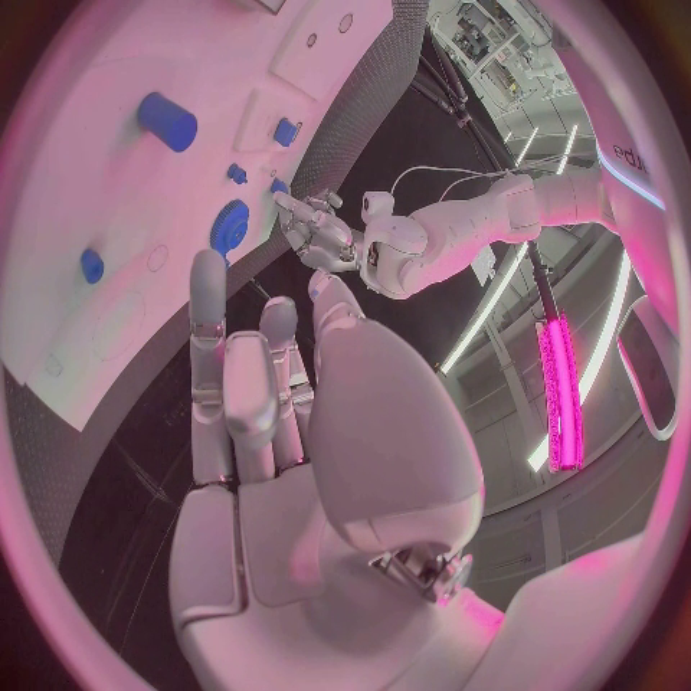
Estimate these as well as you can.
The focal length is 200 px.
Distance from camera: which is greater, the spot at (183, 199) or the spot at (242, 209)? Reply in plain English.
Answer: Ranking the spot at (183, 199) and the spot at (242, 209) by depth, the farther comes out as the spot at (242, 209).
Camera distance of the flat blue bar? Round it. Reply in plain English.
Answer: I can't find the flat blue bar in this picture.
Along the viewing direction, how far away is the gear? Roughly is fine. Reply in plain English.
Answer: The camera is separated from the gear by 195 millimeters.
